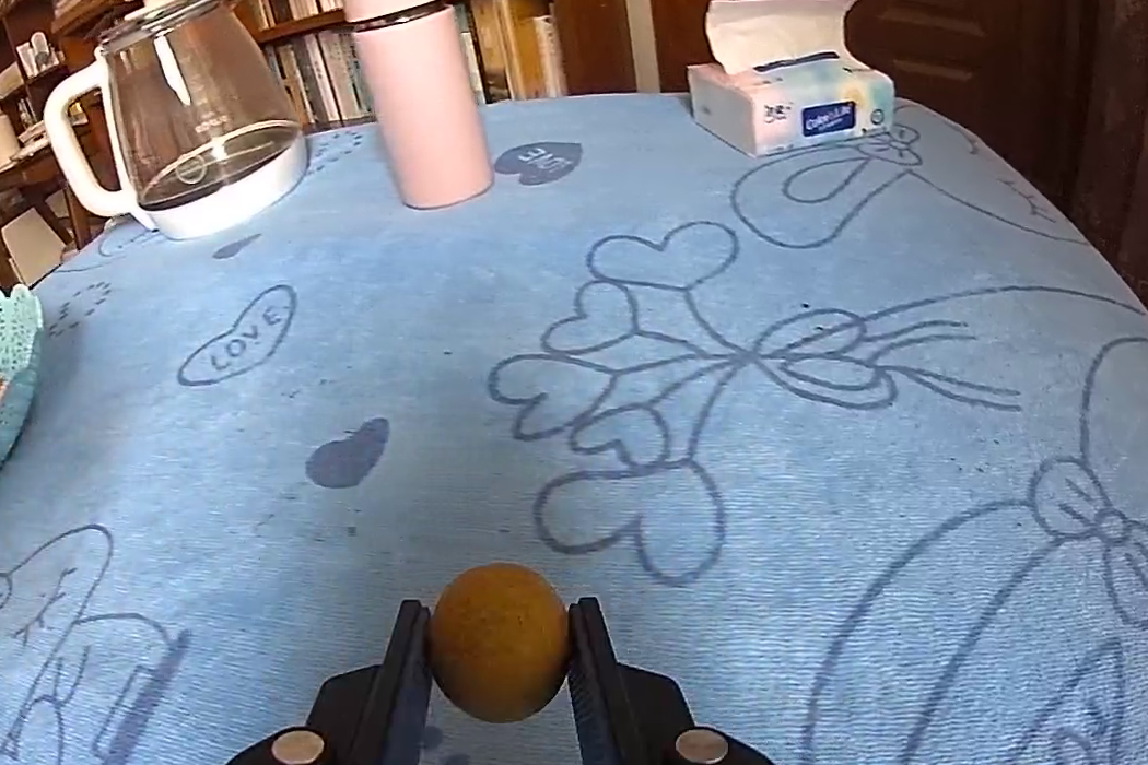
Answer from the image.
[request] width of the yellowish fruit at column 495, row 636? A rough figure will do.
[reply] Roughly 2cm.
